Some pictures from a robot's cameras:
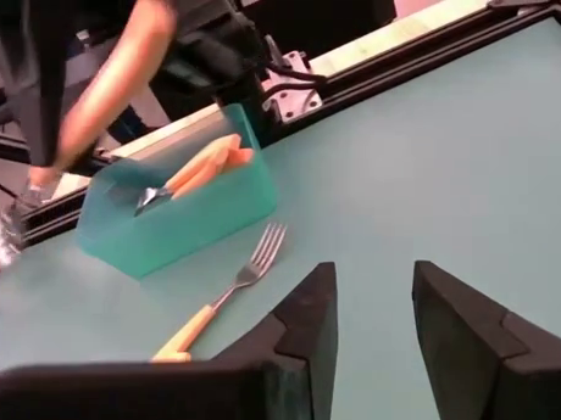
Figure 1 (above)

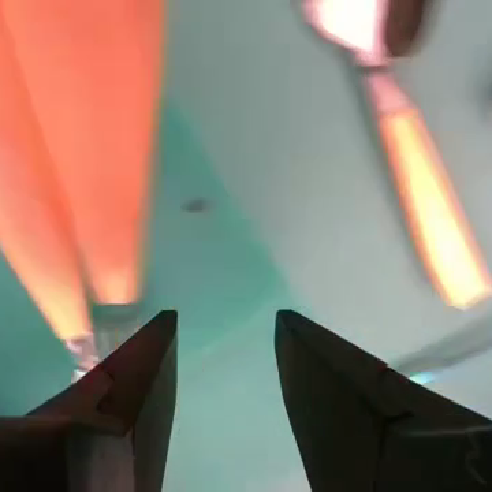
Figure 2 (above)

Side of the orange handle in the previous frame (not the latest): left.
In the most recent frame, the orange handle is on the right.
